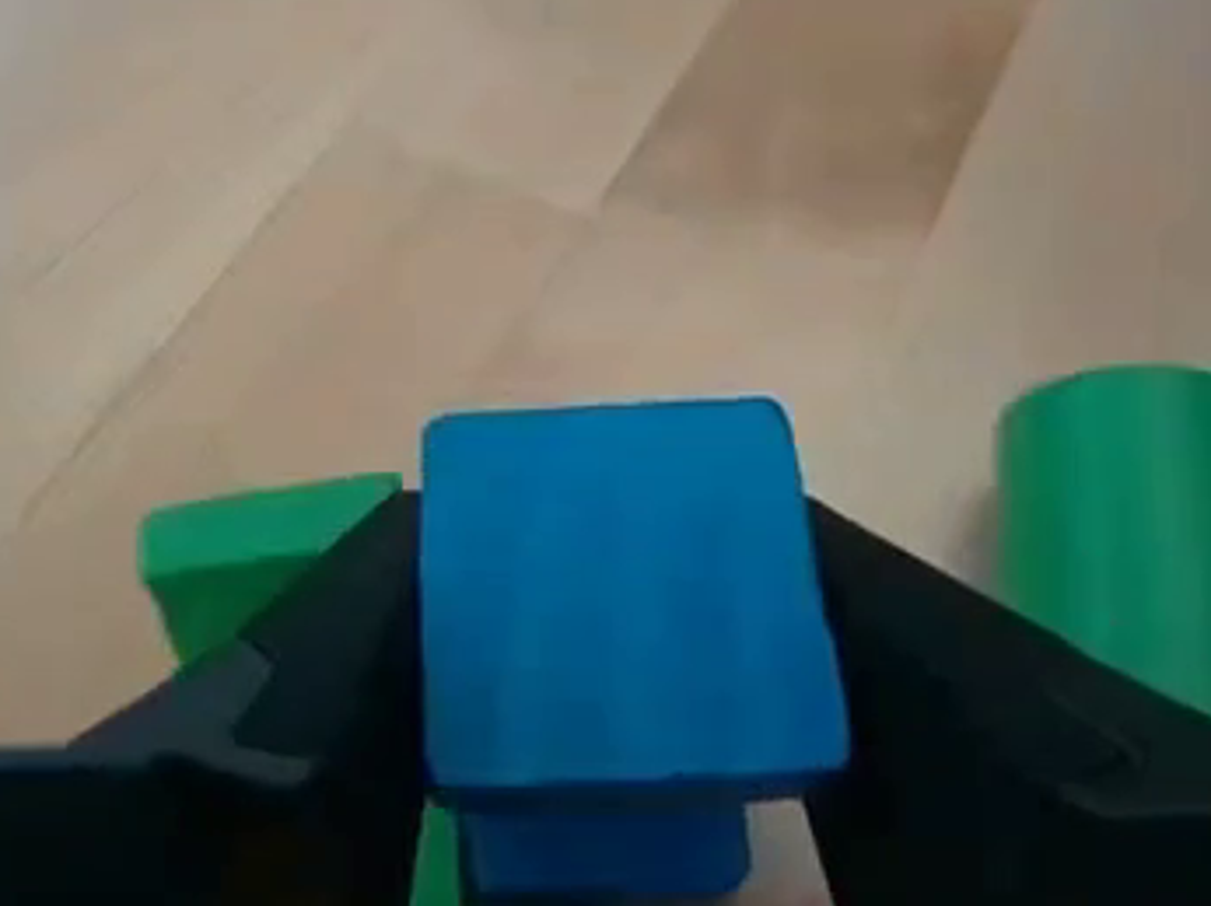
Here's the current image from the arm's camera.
The green block at column 229, row 543 stays put while the blue block at column 624, row 638 is moved to it. Is that move closer to the camera or farther from the camera?
a. farther
b. closer
=> a
Is the blue block at column 624, row 638 narrow enough for gripper fingers that max out at 0.05 m?
a. No
b. Yes
=> b
To get to the blue block at column 624, row 638 in this view, which way must the green cylinder slide, left or right?
a. left
b. right
=> a
Looking at this image, is the green block at column 229, row 543 placed to the right or the left of the blue block at column 624, row 638?
a. left
b. right
=> a
